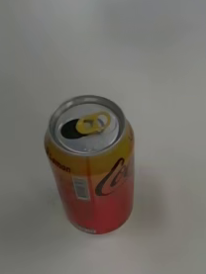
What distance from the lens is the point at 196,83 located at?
478 mm

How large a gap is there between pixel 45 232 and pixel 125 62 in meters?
0.244

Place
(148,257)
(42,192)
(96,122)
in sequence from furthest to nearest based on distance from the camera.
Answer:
1. (42,192)
2. (148,257)
3. (96,122)

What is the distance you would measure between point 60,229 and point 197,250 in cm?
12.9

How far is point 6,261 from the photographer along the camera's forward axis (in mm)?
339

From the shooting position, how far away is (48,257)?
342 millimetres

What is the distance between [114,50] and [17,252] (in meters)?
0.289

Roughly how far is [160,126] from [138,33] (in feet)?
0.521

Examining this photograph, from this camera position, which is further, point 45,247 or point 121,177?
point 45,247

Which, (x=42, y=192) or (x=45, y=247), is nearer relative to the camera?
(x=45, y=247)

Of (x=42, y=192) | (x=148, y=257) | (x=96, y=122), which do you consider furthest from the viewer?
(x=42, y=192)

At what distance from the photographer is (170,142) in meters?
0.425

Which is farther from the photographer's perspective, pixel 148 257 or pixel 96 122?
pixel 148 257

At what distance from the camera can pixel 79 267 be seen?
0.336 metres

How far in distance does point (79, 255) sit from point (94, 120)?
13.4 cm

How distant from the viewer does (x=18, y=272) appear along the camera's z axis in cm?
33.3

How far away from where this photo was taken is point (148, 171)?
1.315 ft

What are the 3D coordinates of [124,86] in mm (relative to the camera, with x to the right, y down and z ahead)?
(25, -58, 477)

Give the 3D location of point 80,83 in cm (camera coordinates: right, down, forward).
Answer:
(-2.6, -6.1, 47.9)

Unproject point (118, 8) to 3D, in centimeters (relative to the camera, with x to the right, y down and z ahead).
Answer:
(2.2, -17.3, 57.0)

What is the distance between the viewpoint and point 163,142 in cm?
42.5

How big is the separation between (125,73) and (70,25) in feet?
0.375

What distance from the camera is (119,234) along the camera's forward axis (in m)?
0.357
